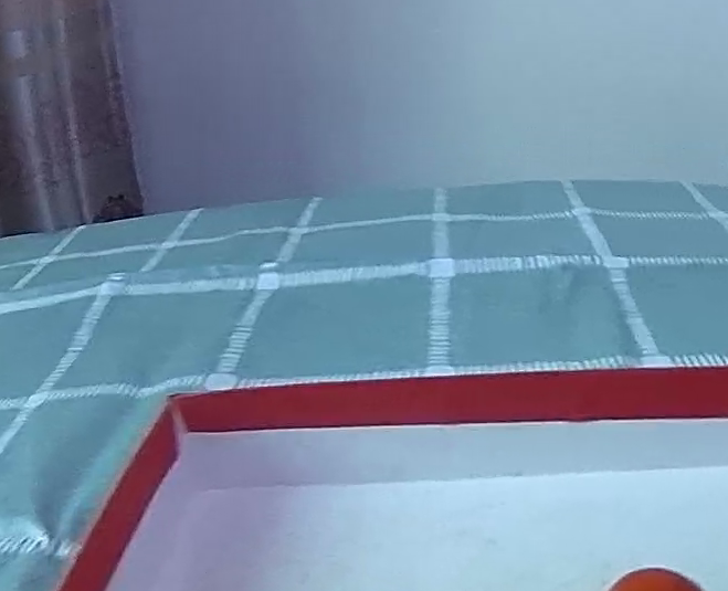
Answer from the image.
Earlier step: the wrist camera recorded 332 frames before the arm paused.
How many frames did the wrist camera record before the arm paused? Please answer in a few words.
332 frames

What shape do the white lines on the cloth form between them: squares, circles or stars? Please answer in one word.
Squares

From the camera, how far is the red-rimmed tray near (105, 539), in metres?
It's roughly 0.201 m from the lens.

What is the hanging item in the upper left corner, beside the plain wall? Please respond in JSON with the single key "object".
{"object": "curtain"}

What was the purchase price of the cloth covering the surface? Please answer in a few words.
The photo cannot show that.

